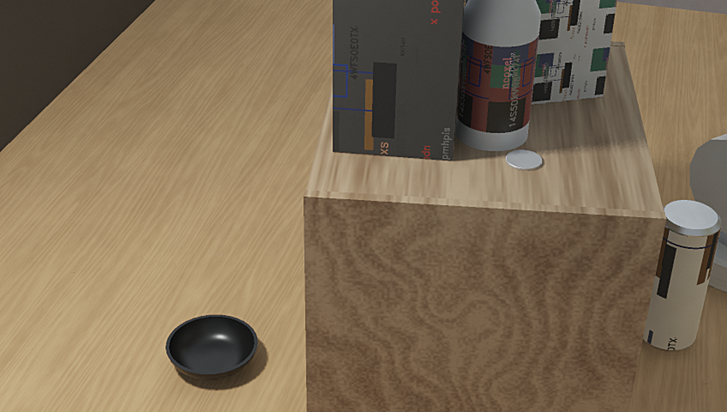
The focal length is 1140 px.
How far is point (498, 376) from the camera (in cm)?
84.2
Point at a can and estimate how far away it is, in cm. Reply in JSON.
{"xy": [681, 275], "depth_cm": 98.3}
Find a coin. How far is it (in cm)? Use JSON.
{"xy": [524, 160], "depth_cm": 81.0}
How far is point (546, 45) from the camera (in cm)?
85.7
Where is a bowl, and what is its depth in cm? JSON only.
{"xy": [212, 346], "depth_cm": 102.4}
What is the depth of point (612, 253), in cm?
77.3
